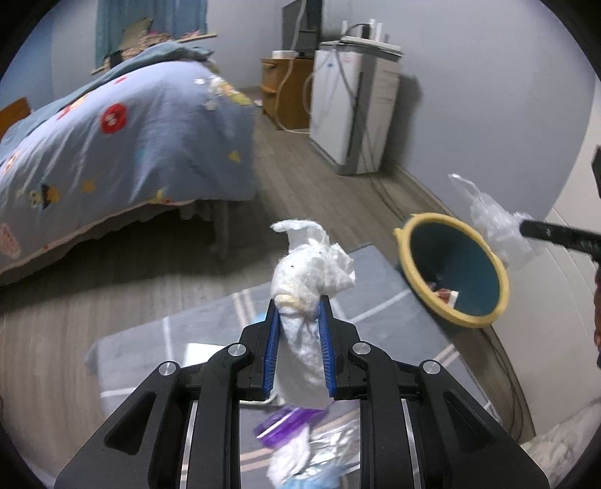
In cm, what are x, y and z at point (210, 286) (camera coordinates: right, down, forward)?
(-24.9, 10.4, 59.9)

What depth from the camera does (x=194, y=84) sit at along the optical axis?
39.8cm

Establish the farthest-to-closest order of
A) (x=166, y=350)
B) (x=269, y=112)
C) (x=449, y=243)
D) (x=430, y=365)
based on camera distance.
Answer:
(x=269, y=112) → (x=449, y=243) → (x=166, y=350) → (x=430, y=365)

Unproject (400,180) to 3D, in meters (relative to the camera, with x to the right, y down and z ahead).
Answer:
(0.478, -0.323, 1.001)

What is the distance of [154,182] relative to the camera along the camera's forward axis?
43.8 centimetres

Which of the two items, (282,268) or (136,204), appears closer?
(282,268)

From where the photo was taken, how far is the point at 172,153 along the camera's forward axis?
1.379ft

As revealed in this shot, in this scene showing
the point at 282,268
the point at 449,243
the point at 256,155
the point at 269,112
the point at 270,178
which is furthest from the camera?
the point at 269,112

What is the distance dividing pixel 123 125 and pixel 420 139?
1049mm

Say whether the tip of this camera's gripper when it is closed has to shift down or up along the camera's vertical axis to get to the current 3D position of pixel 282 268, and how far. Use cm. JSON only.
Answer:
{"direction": "up", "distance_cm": 2.4}

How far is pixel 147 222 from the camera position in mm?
747

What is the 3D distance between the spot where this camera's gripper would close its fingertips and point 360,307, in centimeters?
22.0

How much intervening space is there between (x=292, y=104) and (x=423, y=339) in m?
1.458

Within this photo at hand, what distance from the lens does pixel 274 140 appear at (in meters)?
1.268

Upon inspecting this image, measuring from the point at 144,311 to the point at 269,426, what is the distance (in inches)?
20.36

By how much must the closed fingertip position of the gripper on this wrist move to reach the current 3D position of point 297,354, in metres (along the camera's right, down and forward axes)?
(-0.001, 0.016, -0.026)

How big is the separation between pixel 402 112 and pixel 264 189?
2.374 feet

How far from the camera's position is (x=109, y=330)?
1.502ft

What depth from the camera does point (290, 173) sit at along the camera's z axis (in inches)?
39.64

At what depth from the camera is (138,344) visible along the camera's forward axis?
25.6 cm

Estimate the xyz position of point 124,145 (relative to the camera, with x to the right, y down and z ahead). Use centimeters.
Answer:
(-41.4, -24.2, 38.3)

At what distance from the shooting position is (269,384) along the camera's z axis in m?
0.069

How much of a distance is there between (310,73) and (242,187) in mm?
1094

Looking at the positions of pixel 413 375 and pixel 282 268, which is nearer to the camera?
pixel 413 375

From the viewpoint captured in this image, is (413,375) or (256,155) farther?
(256,155)

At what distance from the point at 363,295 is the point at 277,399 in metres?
0.196

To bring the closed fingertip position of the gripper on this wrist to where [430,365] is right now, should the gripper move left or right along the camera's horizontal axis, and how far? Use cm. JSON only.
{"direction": "right", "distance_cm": 4.7}
